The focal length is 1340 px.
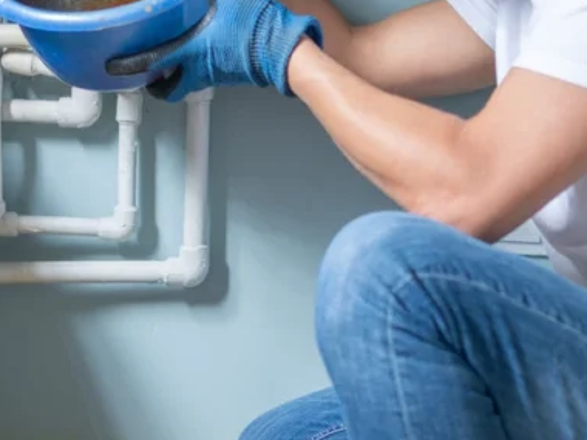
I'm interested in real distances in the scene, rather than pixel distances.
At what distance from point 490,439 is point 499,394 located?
40mm

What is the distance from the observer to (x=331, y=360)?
1.18 metres

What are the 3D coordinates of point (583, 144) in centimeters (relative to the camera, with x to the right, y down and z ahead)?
(25, -7, 116)

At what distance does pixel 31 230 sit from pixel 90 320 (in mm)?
142

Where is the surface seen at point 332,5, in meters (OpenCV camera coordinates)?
(0.05, -0.26, 1.60)

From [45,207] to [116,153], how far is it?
0.12 metres

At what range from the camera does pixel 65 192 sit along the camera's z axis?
1.68 meters

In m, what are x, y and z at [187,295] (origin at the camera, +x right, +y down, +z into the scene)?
(-0.13, 0.10, 1.68)

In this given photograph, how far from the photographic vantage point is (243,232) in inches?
65.9

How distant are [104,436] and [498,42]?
0.71 meters

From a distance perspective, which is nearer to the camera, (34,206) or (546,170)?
(546,170)

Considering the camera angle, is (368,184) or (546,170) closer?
(546,170)

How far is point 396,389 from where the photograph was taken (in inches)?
44.7

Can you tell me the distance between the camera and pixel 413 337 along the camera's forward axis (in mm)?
1133

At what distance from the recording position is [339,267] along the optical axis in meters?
1.17

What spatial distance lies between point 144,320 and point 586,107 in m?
0.73

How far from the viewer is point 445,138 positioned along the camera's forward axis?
1.22m

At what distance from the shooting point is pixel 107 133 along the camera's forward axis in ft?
5.47

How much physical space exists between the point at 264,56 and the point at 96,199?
44 cm

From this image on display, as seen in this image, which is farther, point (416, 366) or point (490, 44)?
point (490, 44)

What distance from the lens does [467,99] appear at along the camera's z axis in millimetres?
1629
